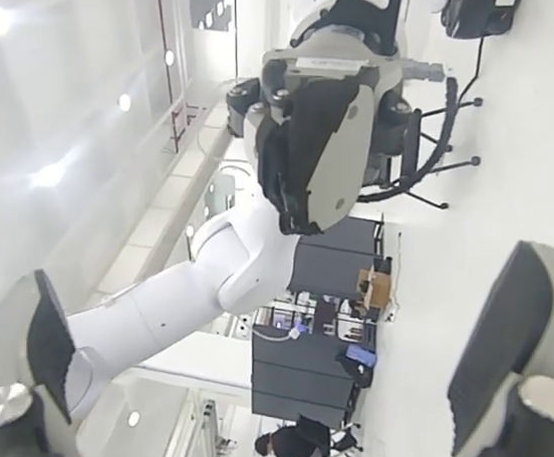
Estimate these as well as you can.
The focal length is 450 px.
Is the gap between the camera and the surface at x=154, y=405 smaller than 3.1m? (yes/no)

no

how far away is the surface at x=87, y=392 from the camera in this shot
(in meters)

That's 0.49m.

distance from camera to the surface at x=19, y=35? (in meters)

Around 4.65m.

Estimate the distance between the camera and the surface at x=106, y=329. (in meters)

Around 0.48m.

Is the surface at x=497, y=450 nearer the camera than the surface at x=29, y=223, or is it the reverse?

The nearer one is the surface at x=497, y=450.

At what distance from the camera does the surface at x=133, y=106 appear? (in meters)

Roughly 6.46m.

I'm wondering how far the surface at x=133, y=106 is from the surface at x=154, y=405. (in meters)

Close to 4.43m.

